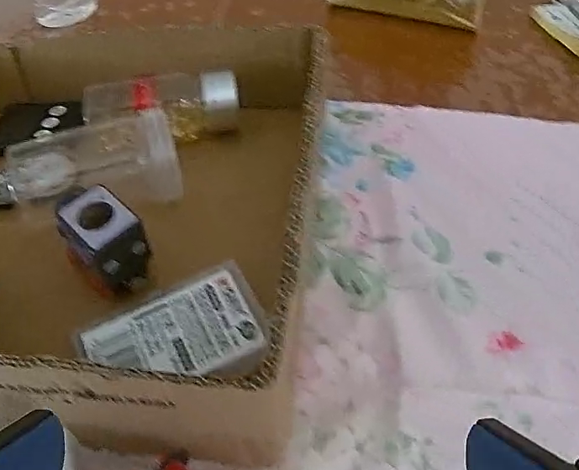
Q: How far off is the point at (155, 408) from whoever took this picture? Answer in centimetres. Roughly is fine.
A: 22
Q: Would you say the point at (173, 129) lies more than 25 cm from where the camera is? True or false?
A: true
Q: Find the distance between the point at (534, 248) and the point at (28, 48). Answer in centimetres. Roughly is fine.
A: 34
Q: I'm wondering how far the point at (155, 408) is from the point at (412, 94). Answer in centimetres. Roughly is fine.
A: 30
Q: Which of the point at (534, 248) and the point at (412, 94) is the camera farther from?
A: point at (412, 94)
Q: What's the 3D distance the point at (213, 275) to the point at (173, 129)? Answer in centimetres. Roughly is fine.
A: 11
